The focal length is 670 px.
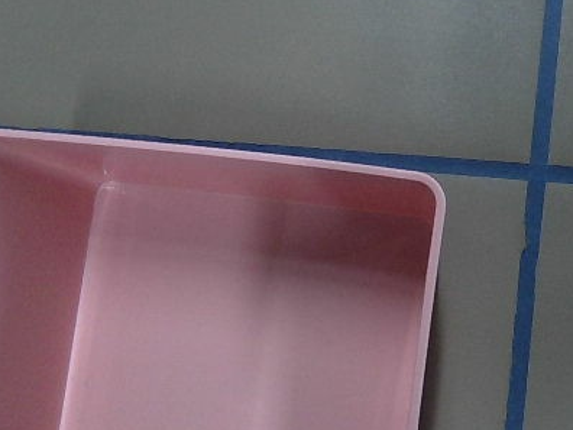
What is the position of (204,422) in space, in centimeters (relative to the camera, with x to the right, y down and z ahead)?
(-5.0, 12.8, 41.9)

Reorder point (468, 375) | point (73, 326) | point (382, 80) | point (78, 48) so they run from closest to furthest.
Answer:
point (468, 375) → point (382, 80) → point (73, 326) → point (78, 48)

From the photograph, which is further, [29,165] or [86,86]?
[86,86]

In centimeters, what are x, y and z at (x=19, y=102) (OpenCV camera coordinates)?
(-18.2, -7.7, 48.2)

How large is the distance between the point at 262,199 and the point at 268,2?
129 millimetres

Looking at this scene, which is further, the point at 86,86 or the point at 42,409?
the point at 86,86

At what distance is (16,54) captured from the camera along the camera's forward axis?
487 millimetres

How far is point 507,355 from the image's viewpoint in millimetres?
377

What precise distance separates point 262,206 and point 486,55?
0.545ft

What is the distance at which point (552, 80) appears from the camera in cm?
38.5

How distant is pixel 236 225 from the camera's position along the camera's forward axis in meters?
0.43

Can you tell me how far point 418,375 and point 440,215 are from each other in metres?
0.07

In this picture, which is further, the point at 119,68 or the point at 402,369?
the point at 119,68

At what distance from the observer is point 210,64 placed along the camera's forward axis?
1.465ft

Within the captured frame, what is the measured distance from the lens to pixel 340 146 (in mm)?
417

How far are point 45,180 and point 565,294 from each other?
31.0 centimetres

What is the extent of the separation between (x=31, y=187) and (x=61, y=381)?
127 mm

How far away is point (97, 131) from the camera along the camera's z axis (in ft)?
1.52

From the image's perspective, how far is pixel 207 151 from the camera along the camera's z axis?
33.4cm

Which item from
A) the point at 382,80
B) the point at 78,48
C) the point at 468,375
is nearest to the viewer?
the point at 468,375

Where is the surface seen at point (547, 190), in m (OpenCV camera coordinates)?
(0.153, -0.015, 0.380)

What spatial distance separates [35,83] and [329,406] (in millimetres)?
295

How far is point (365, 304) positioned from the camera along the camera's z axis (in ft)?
1.31
